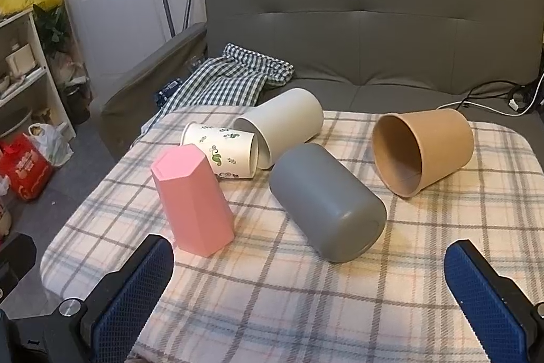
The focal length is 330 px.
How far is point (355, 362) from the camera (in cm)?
20.1
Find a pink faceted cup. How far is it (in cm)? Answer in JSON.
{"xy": [194, 207], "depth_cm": 26.4}
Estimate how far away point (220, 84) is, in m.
0.93
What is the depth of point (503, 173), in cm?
35.0
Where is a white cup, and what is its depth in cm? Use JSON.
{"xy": [281, 125], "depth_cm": 37.5}
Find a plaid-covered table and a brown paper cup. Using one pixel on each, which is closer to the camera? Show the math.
Plaid-covered table: pixel (310, 308), depth ≈ 24.3 cm
Brown paper cup: pixel (422, 150), depth ≈ 28.9 cm
Compare the depths: 24.3 < 28.9
Closer: plaid-covered table
